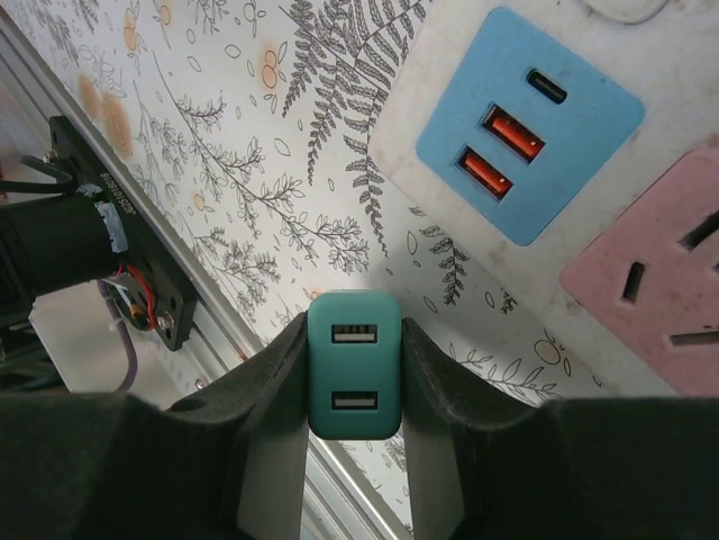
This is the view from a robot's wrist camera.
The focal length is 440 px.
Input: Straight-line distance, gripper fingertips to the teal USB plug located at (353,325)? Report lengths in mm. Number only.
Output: 28
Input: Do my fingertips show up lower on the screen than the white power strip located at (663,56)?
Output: yes
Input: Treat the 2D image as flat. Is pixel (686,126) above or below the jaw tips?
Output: above
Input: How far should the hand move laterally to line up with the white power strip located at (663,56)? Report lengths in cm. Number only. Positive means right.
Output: +4.8
